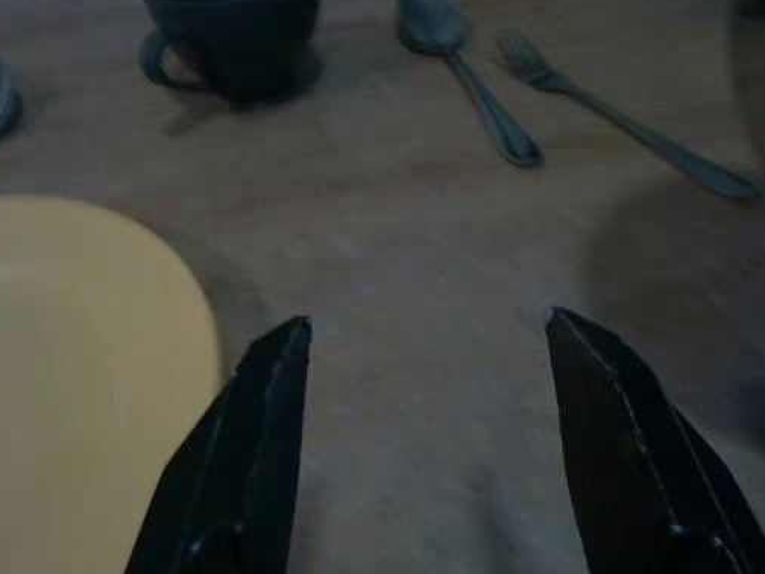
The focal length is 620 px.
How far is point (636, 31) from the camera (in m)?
0.39
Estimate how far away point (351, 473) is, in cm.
17.5
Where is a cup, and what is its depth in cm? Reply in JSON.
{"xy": [255, 41], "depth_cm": 30.0}
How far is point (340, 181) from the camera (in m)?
0.28
